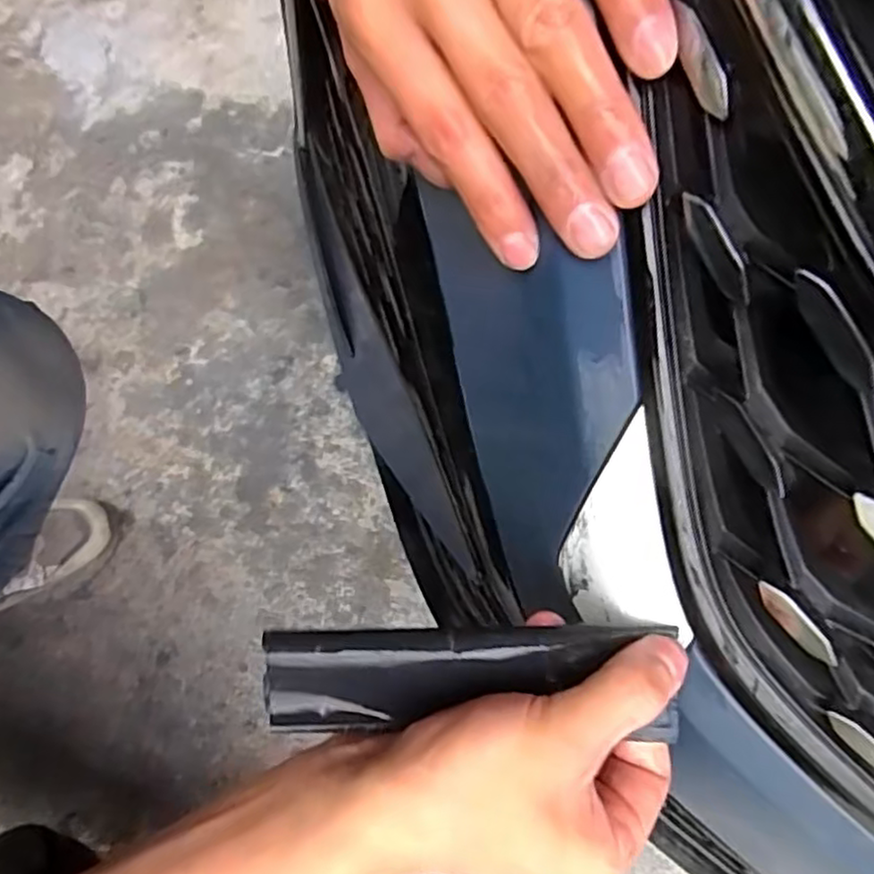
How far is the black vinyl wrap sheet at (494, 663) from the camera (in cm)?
23.1
